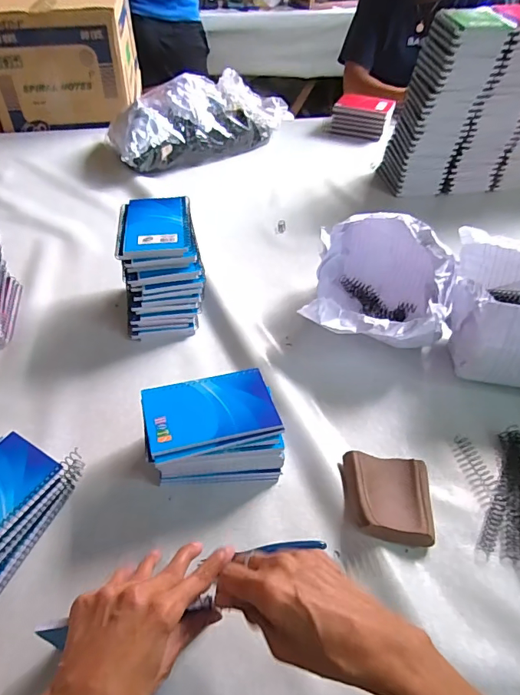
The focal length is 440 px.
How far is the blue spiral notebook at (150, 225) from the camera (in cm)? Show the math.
Edge pixels: (117, 237), (193, 237)
Real span ~ 10.1 cm
Apparent span = 193 - 117 = 76 px
Depth = focal length * real span / apparent span = 440 * 10.1 / 76 = 58.5 cm
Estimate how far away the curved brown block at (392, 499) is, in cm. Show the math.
Edge pixels: (387, 458), (387, 542)
Real span ~ 8.5 cm
Apparent span = 542 - 458 = 84 px
Depth = focal length * real span / apparent span = 440 * 8.5 / 84 = 44.5 cm
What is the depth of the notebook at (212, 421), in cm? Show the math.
Edge pixels: (144, 429), (272, 398)
Real span ~ 13.4 cm
Apparent span = sqrt((272 - 144)**2 + (429 - 398)**2) = 132 px
Depth = focal length * real span / apparent span = 440 * 13.4 / 132 = 44.7 cm
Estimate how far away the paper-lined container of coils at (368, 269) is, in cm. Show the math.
Edge pixels: (297, 311), (449, 311)
Real span ~ 20.8 cm
Apparent span = 449 - 297 = 152 px
Depth = focal length * real span / apparent span = 440 * 20.8 / 152 = 60.2 cm
